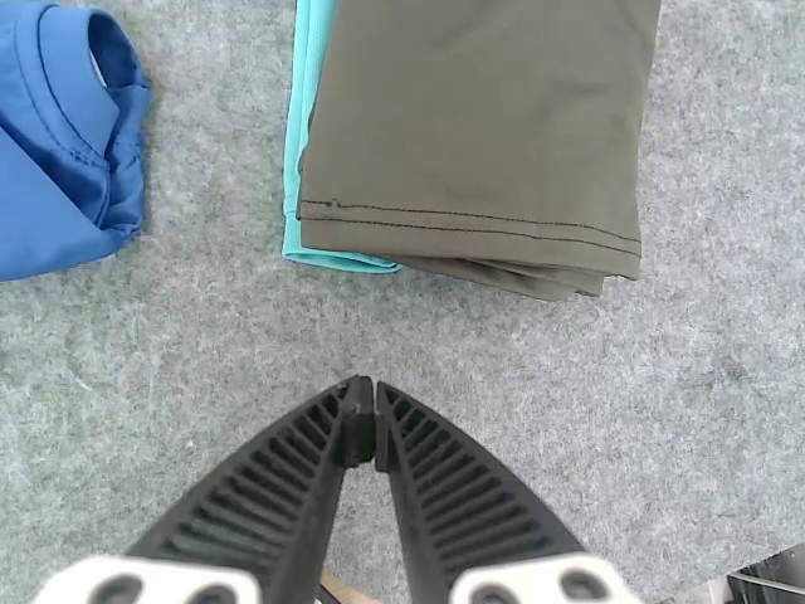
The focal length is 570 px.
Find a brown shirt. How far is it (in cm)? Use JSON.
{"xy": [478, 115], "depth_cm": 24.0}
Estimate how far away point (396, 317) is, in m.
0.269
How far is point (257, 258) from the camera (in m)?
0.255
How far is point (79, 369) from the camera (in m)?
0.234
